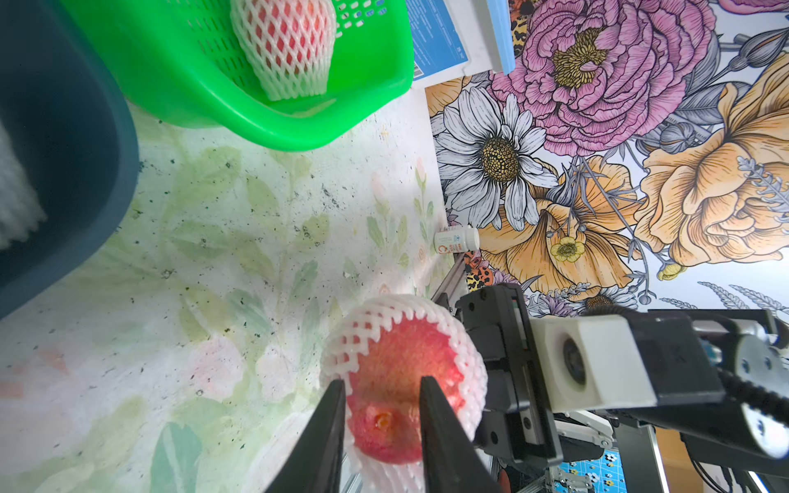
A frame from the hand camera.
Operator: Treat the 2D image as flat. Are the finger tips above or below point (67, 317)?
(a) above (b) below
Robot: (b) below
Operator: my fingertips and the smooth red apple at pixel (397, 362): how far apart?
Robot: 0.012 meters
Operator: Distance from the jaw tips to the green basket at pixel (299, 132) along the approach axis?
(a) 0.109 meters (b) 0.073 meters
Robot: (b) 0.073 meters
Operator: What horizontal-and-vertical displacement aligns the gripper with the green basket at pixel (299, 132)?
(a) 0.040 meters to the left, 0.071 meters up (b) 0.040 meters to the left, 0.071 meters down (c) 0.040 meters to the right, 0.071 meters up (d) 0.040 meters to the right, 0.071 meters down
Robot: (a) 0.040 meters to the left, 0.071 meters up
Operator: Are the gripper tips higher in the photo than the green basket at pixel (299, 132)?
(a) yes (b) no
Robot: (b) no
